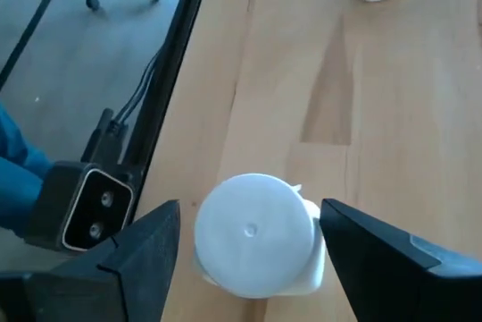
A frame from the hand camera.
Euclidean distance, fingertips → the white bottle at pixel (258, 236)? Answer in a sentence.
The white bottle at pixel (258, 236) is located 0.017 meters from the end effector's fingertips.
